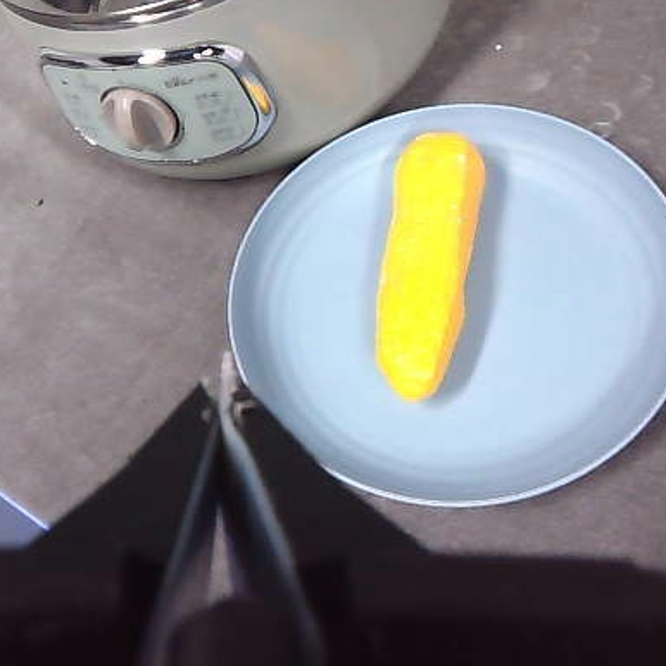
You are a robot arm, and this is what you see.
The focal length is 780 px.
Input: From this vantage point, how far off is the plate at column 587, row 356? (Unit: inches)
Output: 13.0 inches
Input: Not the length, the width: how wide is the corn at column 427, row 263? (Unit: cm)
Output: 3.9 centimetres
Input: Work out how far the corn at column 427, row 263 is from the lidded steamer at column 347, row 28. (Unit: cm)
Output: 11.6 centimetres
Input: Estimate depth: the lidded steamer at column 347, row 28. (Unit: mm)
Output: 364 millimetres
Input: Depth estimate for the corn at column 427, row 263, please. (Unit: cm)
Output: 34.0 centimetres
